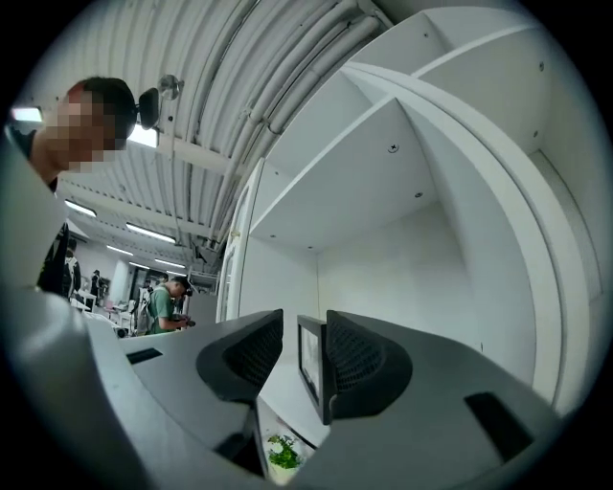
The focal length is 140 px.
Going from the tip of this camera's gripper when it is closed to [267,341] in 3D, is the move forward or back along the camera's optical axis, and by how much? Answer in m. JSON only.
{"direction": "back", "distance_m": 0.031}

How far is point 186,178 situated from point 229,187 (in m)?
0.957

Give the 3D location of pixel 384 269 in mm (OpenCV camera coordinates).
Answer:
(179, 60, 306)

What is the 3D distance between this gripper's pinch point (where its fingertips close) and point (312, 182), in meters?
0.185

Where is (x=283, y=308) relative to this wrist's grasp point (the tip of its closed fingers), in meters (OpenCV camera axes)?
(-0.052, 0.119, 0.252)

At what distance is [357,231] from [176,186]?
2664 mm

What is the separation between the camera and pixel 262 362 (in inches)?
2.66

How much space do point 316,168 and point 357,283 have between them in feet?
0.948

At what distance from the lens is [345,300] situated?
36.9 cm

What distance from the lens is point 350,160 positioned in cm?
17.8

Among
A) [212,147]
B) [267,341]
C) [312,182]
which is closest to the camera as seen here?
[267,341]

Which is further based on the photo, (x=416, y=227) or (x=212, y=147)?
(x=212, y=147)

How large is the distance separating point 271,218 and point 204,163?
1672mm

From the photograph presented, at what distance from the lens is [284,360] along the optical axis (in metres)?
0.300

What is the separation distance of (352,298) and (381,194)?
0.257m

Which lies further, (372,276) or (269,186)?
(269,186)

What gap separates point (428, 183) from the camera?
0.197 m

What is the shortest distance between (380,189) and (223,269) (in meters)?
0.579

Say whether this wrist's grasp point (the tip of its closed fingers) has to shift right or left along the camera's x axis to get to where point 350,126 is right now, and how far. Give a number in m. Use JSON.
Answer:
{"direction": "right", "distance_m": 0.059}

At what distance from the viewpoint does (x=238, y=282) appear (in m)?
0.314

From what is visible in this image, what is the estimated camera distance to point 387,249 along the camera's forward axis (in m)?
0.312

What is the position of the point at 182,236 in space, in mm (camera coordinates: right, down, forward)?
(-3130, -159, 2998)

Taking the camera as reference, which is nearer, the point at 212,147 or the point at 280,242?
the point at 280,242

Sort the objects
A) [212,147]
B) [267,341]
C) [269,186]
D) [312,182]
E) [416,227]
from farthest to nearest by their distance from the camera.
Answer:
[212,147]
[269,186]
[416,227]
[312,182]
[267,341]

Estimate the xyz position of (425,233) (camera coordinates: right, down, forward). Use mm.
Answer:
(245, -19, 248)

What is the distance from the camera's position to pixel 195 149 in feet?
3.875

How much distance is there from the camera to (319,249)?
1.527ft
